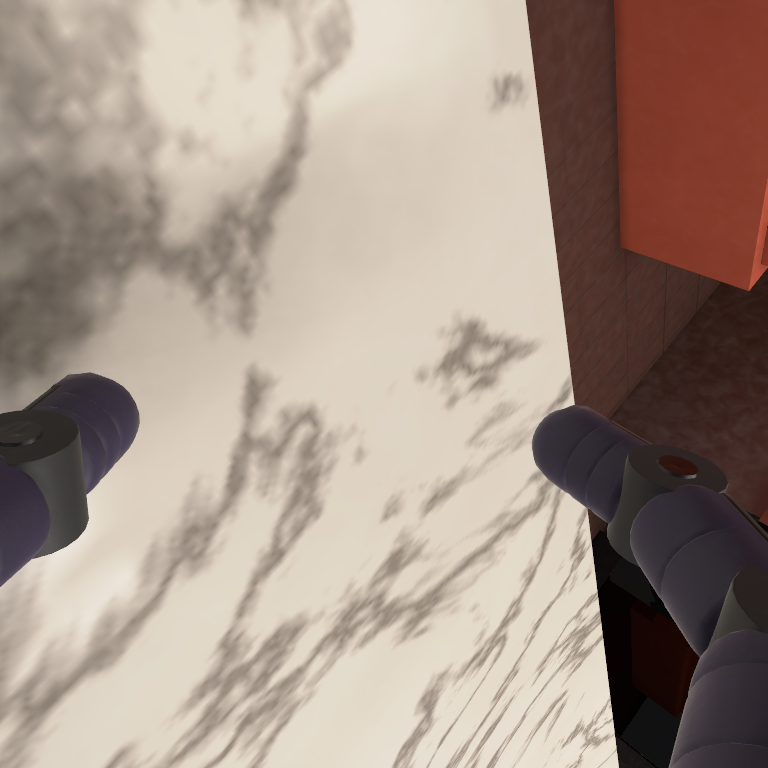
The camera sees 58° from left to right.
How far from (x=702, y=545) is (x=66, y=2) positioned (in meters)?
0.135

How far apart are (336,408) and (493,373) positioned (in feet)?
0.279

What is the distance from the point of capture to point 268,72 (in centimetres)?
15.2

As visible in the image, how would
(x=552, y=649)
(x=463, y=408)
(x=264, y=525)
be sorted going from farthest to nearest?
(x=552, y=649), (x=463, y=408), (x=264, y=525)

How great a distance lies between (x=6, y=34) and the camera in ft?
0.378

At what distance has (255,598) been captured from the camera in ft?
0.757

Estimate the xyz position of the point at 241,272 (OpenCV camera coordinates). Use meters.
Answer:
(-0.035, -0.027, 0.170)

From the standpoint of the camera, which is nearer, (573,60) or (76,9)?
(76,9)

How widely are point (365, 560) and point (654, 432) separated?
2890 mm

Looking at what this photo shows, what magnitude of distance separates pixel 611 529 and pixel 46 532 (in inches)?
3.62

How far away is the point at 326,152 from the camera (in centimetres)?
17.2

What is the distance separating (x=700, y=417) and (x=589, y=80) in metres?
1.626

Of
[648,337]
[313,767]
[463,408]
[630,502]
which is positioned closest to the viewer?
[630,502]

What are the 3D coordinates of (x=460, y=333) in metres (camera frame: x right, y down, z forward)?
(0.027, -0.018, 0.249)

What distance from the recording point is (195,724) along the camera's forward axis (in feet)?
0.779

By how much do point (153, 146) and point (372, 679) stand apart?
0.261 metres

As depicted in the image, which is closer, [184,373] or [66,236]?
[66,236]

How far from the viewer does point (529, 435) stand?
32.8 centimetres

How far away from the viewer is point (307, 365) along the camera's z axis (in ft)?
0.657

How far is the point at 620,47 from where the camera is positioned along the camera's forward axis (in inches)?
72.11

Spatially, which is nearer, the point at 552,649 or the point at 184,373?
the point at 184,373

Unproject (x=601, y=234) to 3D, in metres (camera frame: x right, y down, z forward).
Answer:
(0.700, -0.481, 2.243)

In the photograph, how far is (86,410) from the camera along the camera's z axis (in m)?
0.118
